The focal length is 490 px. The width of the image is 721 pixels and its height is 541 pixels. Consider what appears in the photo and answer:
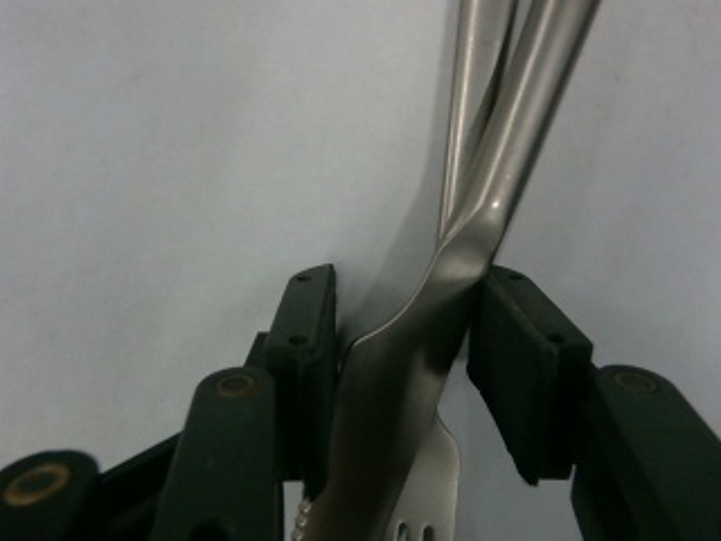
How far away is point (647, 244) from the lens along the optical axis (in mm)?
107

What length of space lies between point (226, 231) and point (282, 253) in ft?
0.044

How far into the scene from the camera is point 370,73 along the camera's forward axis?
10.4 cm

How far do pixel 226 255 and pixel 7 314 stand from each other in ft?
0.169

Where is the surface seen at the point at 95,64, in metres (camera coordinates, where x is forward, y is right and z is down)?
(0.104, -0.056, -0.044)

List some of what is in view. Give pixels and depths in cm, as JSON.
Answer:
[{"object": "cutlery", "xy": [417, 373], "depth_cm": 8.7}]

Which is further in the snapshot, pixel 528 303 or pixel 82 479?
pixel 528 303

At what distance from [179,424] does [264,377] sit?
5.8cm

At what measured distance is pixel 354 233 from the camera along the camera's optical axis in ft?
0.353

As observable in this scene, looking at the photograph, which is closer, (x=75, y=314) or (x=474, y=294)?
(x=474, y=294)

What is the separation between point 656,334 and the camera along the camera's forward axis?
0.359 feet

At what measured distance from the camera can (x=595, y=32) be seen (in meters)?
0.103

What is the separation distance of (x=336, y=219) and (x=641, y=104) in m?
0.070

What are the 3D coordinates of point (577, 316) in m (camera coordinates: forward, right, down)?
(0.109, 0.049, 0.010)

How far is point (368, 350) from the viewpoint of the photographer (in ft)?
0.279

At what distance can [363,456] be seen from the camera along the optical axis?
88 millimetres

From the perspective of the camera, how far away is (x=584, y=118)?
104 millimetres

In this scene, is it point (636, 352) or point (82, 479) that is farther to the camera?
point (636, 352)
